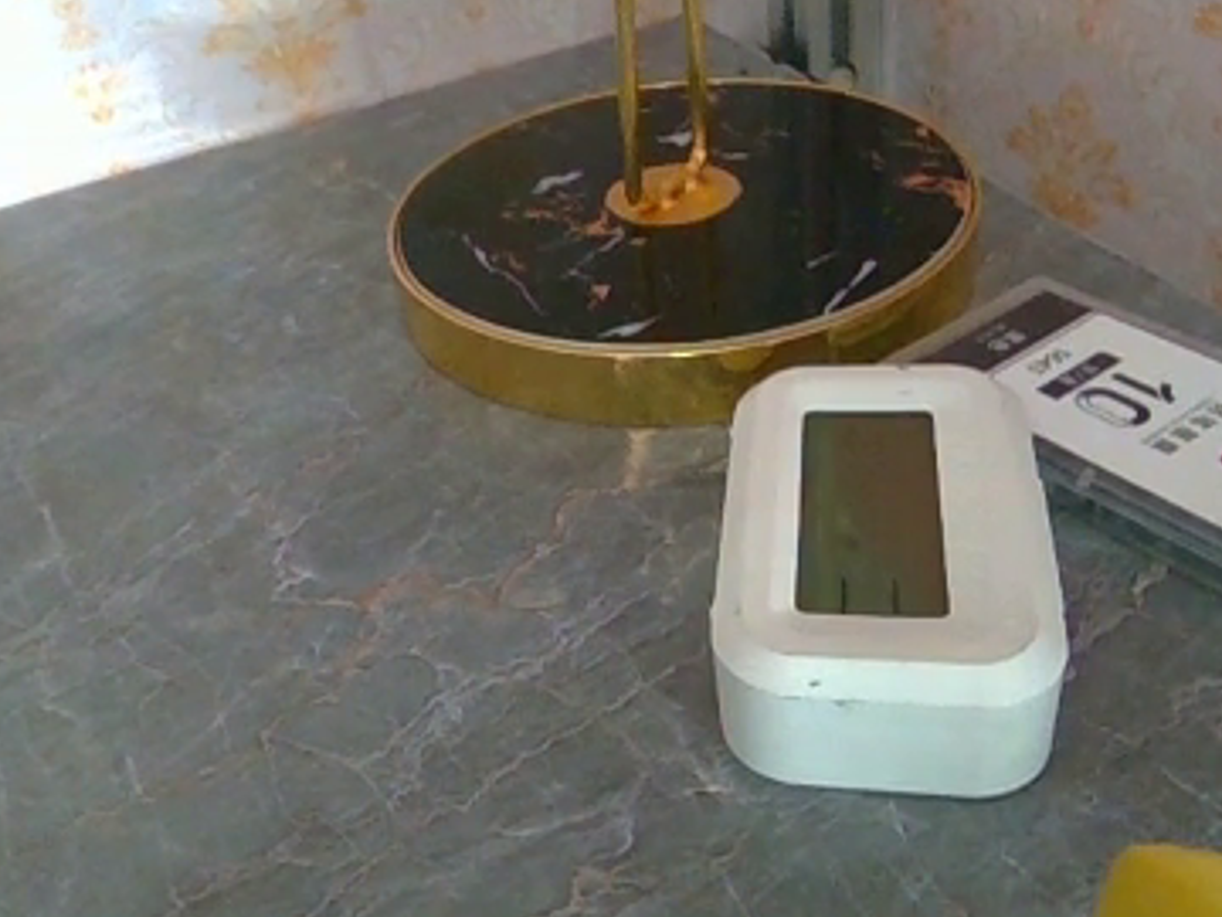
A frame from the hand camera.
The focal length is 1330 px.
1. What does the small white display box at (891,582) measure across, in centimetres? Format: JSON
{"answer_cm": 5.5}
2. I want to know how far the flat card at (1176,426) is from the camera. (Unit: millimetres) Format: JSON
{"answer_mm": 260}
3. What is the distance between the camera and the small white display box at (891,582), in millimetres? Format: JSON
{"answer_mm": 221}
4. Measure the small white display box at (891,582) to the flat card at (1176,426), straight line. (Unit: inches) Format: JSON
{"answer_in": 3.3}
